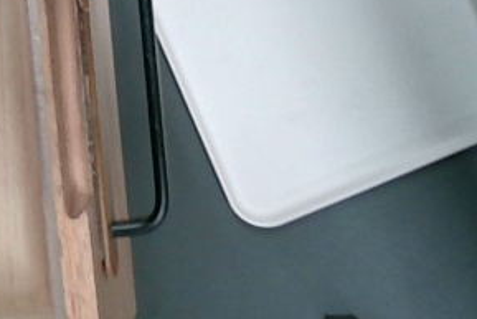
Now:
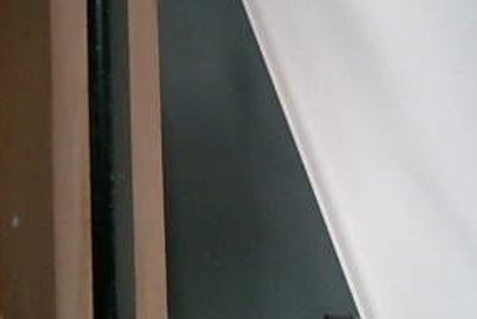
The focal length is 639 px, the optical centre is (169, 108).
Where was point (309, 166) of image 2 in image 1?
[173, 70]
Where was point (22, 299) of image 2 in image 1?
[100, 116]
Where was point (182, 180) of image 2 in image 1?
hidden
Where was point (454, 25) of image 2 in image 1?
out of view
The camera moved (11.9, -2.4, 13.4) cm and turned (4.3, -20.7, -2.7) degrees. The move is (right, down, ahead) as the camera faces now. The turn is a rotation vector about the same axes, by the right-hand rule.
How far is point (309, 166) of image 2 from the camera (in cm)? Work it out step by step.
Same point in image 1: (173, 70)
Lens distortion: small
Without the rotation = (173, 70) rotated by (-4.3, 20.7, 2.7) degrees = (416, 124)
Shift in x = 416 − 309 = 107 px
Pixels from centre = 416 − 169 = 247 px
Depth = (focal length × move right − pixels from centre × move ahead) ÷ shift = (639 × 11.9 − 247 × 13.4) ÷ 107 = (7604.1 − 3309.8) ÷ 107 = 4294.3 ÷ 107 = 40.1 cm
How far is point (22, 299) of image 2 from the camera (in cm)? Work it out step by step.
Same point in image 1: (100, 116)
Lens distortion: small
Without the rotation = (100, 116) rotated by (-4.3, 20.7, 2.7) degrees = (333, 168)
Shift in x = 333 − 22 = 311 px
Pixels from centre = 333 − 169 = 164 px
Depth = (focal length × move right − pixels from centre × move ahead) ÷ shift = (639 × 11.9 − 164 × 13.4) ÷ 311 = (7604.1 − 2197.6) ÷ 311 = 5406.5 ÷ 311 = 17.4 cm
